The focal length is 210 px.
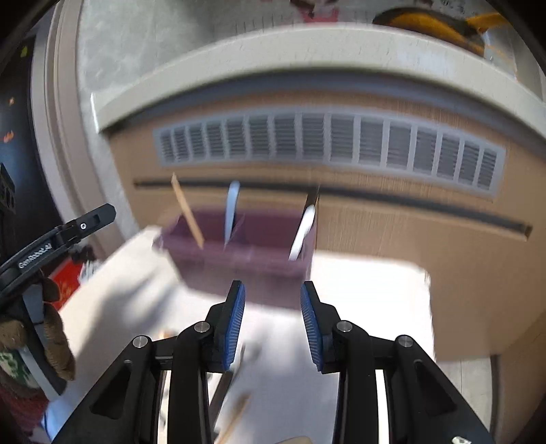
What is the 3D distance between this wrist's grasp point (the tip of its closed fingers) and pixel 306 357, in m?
0.13

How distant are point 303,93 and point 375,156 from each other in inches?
4.85

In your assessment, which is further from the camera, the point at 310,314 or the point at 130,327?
the point at 130,327

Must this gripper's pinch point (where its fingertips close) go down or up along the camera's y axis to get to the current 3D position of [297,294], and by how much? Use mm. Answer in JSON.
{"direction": "down", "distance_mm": 37}

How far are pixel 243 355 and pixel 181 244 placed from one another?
14.6 centimetres

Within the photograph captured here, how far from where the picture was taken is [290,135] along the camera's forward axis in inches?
10.31

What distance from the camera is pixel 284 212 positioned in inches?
10.42

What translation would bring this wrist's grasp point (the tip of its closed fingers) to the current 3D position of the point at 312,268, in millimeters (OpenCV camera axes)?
(61, 20, 186)

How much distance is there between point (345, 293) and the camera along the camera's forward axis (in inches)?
10.59

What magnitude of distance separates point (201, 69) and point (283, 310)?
0.35 metres

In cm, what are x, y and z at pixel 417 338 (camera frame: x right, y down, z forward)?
(18.1, 13.3, 18.9)

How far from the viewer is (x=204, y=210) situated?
11.55 inches

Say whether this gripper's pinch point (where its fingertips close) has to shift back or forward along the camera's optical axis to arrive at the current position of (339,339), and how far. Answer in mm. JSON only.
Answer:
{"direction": "back", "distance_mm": 54}

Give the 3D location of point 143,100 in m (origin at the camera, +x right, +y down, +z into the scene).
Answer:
(-0.228, -0.233, 0.268)

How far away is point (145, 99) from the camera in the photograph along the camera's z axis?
0.27m

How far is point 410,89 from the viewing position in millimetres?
169

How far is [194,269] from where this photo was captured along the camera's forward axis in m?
0.26

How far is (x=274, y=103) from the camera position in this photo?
0.24 metres

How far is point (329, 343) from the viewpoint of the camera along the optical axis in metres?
0.07

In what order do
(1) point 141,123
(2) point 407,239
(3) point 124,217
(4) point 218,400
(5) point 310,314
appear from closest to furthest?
(5) point 310,314
(4) point 218,400
(2) point 407,239
(1) point 141,123
(3) point 124,217

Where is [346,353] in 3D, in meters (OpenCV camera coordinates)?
(0.028, 0.045, 0.066)

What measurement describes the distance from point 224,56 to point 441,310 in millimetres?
604

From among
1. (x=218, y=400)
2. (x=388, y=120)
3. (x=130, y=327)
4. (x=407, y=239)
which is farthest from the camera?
(x=407, y=239)

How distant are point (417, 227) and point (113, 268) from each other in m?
0.56

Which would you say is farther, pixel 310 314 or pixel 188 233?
pixel 188 233

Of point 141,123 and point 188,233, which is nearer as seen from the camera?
point 188,233

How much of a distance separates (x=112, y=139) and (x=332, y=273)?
0.58 metres
